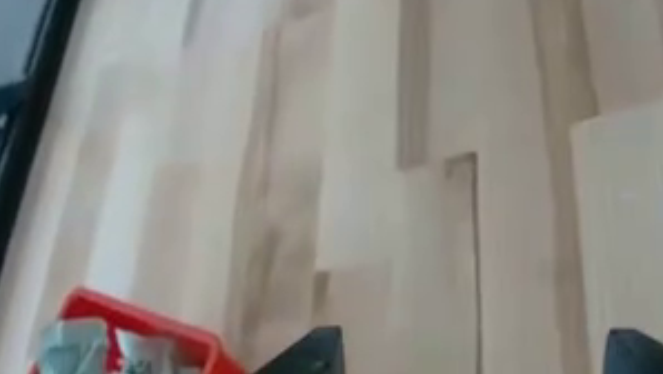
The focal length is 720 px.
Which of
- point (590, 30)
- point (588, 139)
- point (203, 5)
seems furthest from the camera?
point (203, 5)

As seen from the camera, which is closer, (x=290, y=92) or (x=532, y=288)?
(x=532, y=288)

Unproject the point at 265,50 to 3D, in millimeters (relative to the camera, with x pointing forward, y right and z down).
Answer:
(455, -39, -83)

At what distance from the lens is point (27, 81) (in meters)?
0.577

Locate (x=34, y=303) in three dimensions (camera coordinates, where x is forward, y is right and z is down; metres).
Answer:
(0.477, -0.188, 0.075)

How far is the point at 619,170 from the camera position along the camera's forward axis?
28.0cm

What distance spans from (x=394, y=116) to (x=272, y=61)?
11.1 cm

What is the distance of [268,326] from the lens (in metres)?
0.353

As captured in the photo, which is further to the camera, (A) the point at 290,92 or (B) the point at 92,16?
(B) the point at 92,16

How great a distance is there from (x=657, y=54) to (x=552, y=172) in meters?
0.066

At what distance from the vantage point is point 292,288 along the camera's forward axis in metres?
0.353

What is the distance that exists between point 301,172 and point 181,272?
89 millimetres

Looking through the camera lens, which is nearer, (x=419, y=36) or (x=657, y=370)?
(x=657, y=370)

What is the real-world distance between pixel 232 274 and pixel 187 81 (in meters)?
0.161

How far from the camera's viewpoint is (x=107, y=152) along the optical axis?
506 mm

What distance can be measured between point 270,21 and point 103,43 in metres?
0.174

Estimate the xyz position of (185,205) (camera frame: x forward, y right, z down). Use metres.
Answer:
(0.432, -0.083, 0.012)

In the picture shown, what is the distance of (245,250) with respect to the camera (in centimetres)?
38.5

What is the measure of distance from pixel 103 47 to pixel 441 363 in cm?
40.0

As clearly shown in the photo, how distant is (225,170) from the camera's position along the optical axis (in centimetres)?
42.5

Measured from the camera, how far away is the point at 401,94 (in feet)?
1.212

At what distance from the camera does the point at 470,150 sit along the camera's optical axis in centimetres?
32.9

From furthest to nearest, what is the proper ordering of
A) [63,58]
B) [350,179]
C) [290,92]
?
[63,58] → [290,92] → [350,179]
